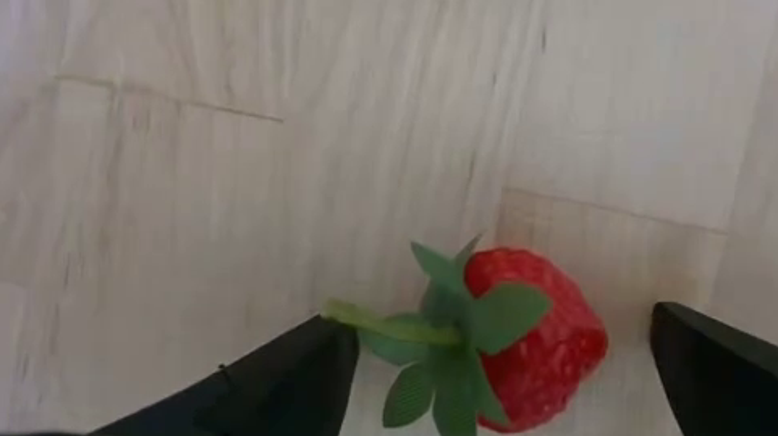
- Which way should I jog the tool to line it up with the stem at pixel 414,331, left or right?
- Left
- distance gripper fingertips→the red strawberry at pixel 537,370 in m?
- About 0.026 m
